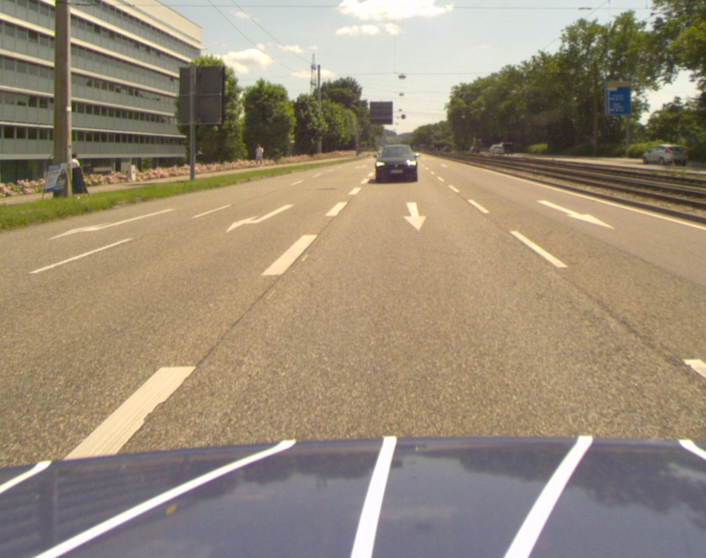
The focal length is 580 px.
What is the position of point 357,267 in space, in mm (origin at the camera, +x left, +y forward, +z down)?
(-89, 8165, -205)

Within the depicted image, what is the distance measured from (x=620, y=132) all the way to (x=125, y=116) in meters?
66.0

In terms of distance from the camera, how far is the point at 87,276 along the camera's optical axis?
843cm

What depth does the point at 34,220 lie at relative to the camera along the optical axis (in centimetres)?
1376

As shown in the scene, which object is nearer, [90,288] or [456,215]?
[90,288]

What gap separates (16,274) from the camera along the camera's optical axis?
880 cm

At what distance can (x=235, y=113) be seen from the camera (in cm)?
3964

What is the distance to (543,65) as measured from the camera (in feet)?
215

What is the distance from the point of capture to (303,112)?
61664mm

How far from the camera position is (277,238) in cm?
1080

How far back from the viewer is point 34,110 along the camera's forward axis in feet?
199

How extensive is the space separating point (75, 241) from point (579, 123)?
67562 mm

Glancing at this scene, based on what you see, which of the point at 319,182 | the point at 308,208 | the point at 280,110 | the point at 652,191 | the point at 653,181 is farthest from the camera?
the point at 280,110

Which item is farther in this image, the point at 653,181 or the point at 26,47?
the point at 26,47

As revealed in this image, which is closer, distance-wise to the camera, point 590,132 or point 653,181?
point 653,181

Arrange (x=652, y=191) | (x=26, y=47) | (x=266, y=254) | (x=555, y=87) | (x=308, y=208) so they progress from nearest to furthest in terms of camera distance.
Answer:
(x=266, y=254) < (x=308, y=208) < (x=652, y=191) < (x=26, y=47) < (x=555, y=87)

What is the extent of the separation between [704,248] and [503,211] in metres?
5.45

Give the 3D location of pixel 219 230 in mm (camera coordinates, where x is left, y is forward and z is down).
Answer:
(2732, 12293, -1065)

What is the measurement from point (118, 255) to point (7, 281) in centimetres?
179

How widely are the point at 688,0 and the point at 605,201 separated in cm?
3898

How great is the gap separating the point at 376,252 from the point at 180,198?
13.3 metres

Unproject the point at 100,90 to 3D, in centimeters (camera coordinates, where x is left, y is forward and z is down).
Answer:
(3210, 7251, -2403)

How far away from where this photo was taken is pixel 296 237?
10.9 meters
